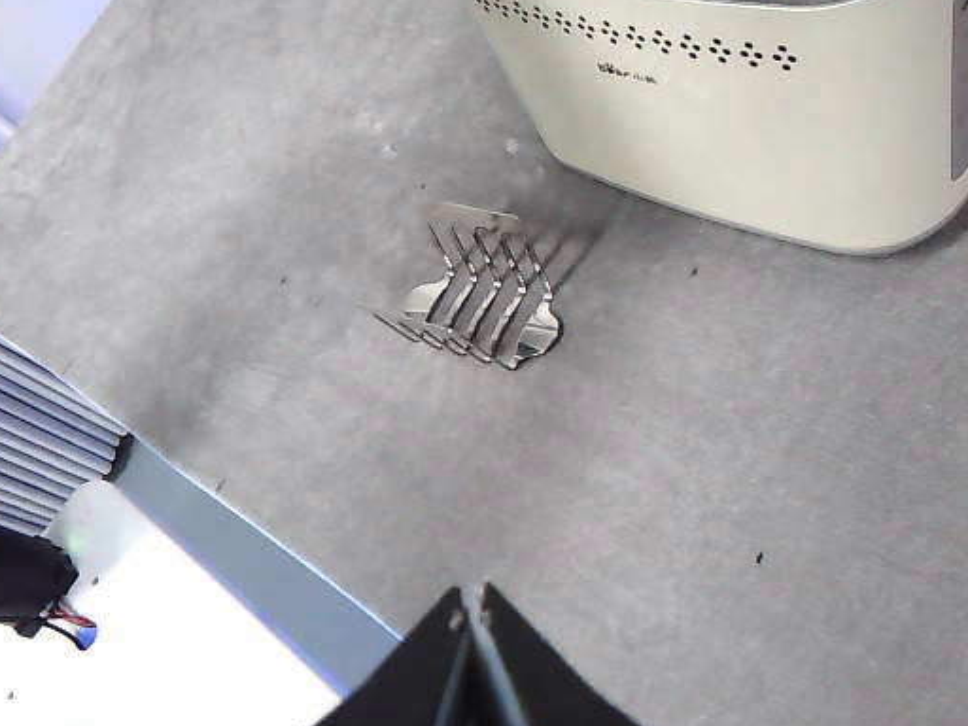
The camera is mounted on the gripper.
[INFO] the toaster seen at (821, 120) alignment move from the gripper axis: right 14 centimetres / up 7 centimetres
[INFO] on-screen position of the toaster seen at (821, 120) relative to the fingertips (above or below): above
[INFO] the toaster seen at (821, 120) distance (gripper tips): 30 centimetres
